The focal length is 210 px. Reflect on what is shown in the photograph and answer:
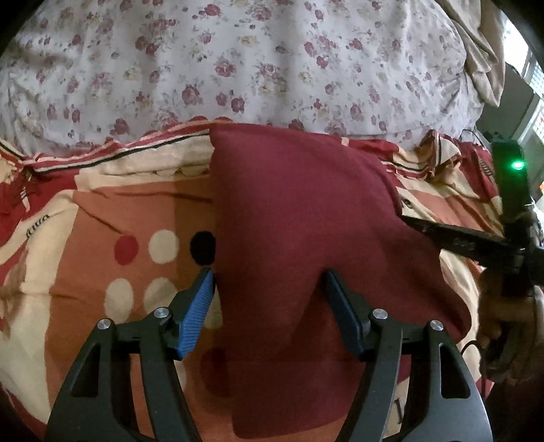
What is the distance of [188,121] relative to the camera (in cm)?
24.4

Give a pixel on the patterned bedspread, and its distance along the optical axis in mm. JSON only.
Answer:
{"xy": [102, 218], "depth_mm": 171}

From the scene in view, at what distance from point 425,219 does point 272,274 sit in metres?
0.267

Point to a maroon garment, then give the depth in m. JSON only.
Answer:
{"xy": [299, 231], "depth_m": 0.131}

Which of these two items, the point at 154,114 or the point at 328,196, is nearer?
the point at 328,196

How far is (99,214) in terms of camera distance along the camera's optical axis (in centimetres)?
17.3

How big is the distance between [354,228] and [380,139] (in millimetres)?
280

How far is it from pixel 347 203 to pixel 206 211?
0.133 metres

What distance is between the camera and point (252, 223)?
0.130m

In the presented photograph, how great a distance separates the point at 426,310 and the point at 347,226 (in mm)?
90

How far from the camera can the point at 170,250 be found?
0.536ft

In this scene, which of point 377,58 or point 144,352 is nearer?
point 144,352

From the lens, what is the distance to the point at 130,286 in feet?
0.439

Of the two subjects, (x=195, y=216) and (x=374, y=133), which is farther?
(x=374, y=133)

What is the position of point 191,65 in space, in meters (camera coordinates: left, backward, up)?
(0.104, -0.209, 0.212)

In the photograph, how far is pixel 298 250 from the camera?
12.5 centimetres

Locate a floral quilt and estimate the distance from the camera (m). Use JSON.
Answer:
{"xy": [238, 61], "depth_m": 0.224}

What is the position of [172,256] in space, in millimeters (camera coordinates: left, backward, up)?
(80, -160, -28)

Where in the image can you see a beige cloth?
(483, 51)

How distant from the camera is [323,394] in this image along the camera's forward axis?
0.083 m

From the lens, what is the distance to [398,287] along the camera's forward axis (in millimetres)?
122
